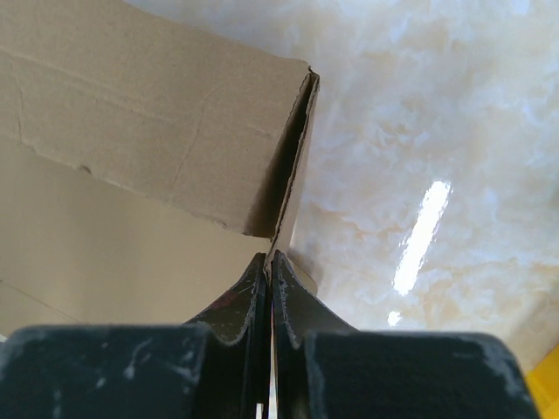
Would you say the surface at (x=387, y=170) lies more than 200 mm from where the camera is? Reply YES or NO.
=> YES
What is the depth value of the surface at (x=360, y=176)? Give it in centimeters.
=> 28 cm
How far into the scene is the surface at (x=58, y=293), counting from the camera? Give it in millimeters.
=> 345 mm
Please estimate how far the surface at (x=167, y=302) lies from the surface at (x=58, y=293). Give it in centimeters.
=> 12 cm
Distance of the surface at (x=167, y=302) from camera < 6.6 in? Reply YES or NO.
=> NO
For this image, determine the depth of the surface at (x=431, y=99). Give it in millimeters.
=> 260 mm
